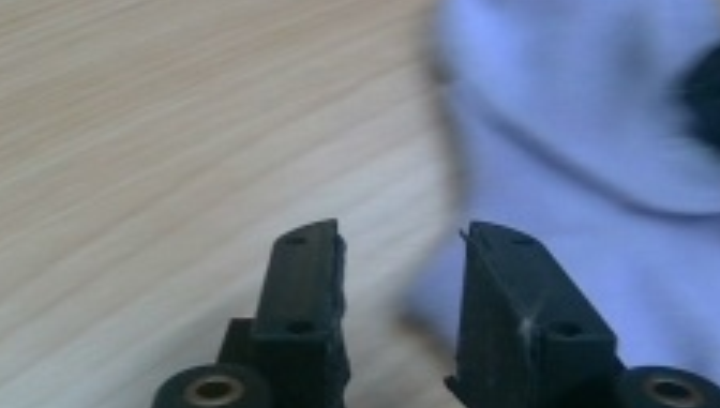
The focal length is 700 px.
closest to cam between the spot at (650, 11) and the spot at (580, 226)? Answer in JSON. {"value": "spot at (580, 226)"}
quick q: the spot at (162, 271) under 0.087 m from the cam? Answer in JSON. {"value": false}
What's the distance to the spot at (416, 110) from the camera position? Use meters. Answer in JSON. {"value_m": 0.167}
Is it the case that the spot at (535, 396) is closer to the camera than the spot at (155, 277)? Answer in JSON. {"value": true}
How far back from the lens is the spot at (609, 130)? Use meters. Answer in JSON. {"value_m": 0.161}
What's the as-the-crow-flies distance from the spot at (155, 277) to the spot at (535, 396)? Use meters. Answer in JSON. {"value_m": 0.086}
